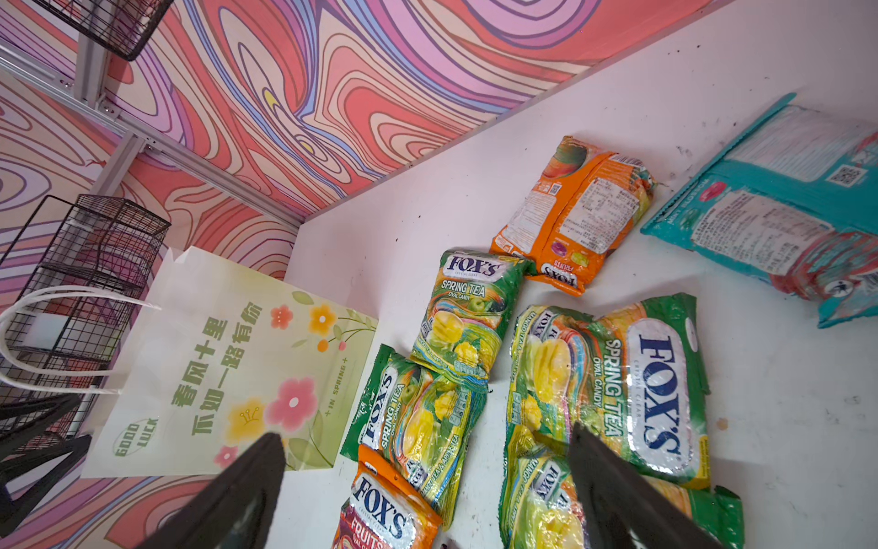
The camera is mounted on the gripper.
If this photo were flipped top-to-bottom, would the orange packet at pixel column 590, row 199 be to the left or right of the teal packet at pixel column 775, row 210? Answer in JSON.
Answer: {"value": "left"}
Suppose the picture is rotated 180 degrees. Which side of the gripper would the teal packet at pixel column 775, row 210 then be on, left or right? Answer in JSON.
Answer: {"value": "left"}
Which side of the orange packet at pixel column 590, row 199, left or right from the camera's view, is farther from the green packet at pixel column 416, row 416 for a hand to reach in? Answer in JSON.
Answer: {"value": "right"}
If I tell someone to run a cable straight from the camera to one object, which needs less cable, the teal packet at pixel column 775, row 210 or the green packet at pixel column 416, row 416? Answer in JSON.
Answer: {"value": "the teal packet"}
